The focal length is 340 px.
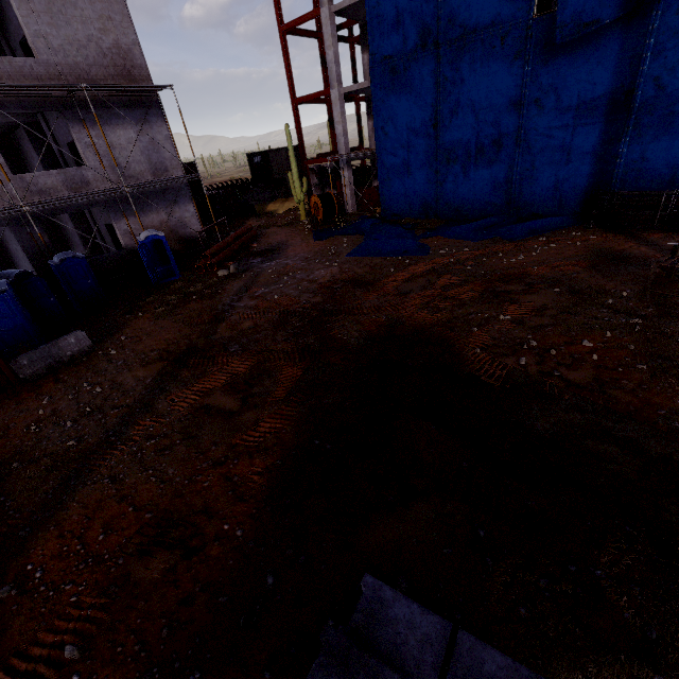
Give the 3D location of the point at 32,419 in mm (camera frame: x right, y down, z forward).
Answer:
(-7563, 1972, 8359)

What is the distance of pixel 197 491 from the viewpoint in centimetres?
581

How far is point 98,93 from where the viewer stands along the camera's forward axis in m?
14.4

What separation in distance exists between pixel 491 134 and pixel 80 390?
65.4 ft

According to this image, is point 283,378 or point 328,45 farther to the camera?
point 328,45

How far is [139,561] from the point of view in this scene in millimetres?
4902

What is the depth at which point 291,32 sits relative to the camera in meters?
23.4

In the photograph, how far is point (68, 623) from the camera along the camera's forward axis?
431 centimetres

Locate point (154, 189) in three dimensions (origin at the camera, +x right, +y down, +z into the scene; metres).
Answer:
(-10.11, -8.19, 18.53)

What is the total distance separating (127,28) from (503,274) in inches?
813

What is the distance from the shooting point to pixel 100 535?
17.6 ft

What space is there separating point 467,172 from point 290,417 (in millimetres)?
17143

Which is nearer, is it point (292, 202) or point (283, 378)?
point (283, 378)

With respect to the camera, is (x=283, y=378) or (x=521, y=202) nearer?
(x=283, y=378)

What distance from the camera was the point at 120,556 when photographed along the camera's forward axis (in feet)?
16.4

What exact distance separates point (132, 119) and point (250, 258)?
877 cm

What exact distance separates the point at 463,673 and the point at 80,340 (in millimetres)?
12819

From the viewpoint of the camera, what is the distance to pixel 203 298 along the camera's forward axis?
46.2ft

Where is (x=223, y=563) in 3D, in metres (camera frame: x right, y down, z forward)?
(-1.61, 3.11, 4.71)

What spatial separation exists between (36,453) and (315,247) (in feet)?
47.9

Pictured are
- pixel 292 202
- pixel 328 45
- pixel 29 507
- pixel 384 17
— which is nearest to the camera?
pixel 29 507

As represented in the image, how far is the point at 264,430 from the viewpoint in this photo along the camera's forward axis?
692 centimetres

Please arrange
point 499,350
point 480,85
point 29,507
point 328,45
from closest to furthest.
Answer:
point 29,507 < point 499,350 < point 480,85 < point 328,45
